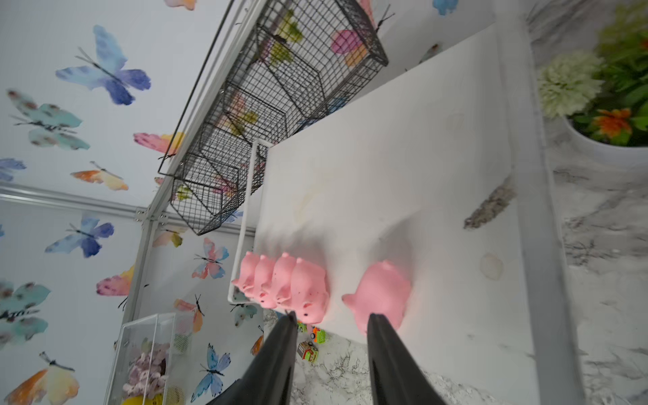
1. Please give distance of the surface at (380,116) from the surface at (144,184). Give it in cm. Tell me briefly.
Measured in 3D, the distance from the surface at (380,116) to the surface at (144,184) is 72.9 centimeters.
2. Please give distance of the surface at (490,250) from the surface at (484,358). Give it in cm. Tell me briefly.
Measured in 3D, the distance from the surface at (490,250) to the surface at (484,358) is 5.0 centimeters.
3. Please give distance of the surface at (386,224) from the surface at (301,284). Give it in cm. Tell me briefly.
Measured in 3D, the distance from the surface at (386,224) to the surface at (301,284) is 8.2 centimeters.
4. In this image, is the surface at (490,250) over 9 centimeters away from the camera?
yep
